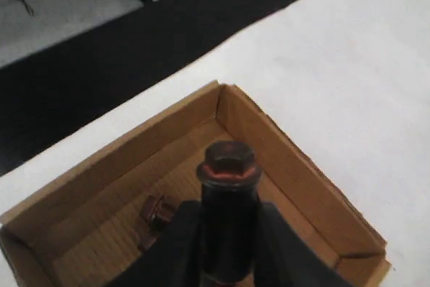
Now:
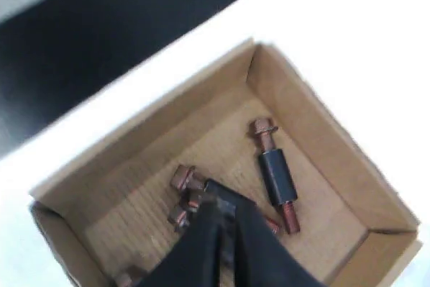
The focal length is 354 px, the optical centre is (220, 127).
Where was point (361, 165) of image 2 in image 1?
[325, 190]
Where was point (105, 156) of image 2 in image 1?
[76, 184]
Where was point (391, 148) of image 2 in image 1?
[357, 178]
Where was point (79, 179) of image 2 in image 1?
[49, 208]
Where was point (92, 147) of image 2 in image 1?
[62, 173]
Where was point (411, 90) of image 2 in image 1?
[372, 124]
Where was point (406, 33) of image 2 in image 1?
[364, 73]
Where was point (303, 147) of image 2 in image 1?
[272, 176]
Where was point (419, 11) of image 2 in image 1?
[375, 54]
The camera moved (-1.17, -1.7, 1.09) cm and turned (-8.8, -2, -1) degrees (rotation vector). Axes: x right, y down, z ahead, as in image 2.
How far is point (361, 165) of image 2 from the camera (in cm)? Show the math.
In image 1: (325, 190)
Lens distortion: small
Corrected for the turn = (325, 190) rotated by (8.8, 2, 1) degrees = (336, 137)
Shift in y = 137 - 165 = -28 px
Pixels from centre = 137 - 127 = 10 px
Depth = (focal length · move down - pixels from centre · move ahead) / shift = (354 · (-1.7) - 10 · 1.09) / (-28) = (-601.8 - 10.9) / (-28) = -612.7 / (-28) = 21.9 cm
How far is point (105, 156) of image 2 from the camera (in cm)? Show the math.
In image 1: (76, 184)
Lens distortion: small
Corrected for the turn = (76, 184) rotated by (8.8, 2, 1) degrees = (91, 126)
Shift in y = 126 - 156 = -30 px
Pixels from centre = 126 - 127 = -1 px
Depth = (focal length · move down - pixels from centre · move ahead) / shift = (354 · (-1.7) - (-1) · 1.09) / (-30) = (-601.8 - (-1.09)) / (-30) = -600.71 / (-30) = 20.0 cm
